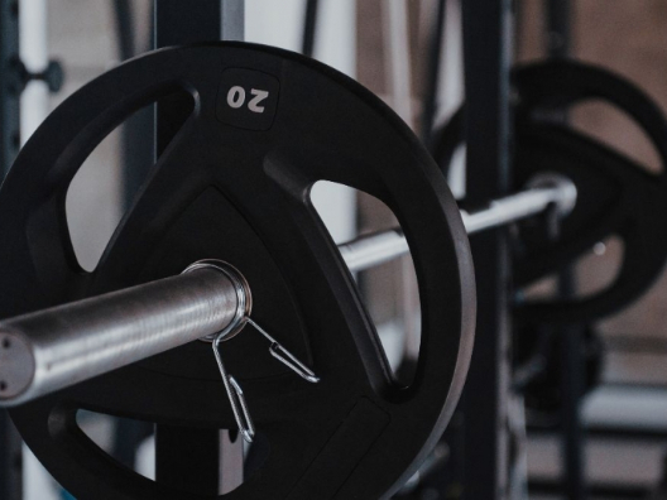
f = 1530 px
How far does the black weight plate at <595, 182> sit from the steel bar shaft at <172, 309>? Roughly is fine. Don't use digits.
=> One hundred sixty-eight centimetres.
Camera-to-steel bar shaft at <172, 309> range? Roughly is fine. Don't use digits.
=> One hundred sixty centimetres.
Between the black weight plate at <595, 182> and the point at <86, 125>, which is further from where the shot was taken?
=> The black weight plate at <595, 182>.
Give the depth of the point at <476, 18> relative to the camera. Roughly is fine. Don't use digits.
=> Two hundred seventy-six centimetres.
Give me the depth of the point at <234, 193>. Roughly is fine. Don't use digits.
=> One hundred seventy-six centimetres.
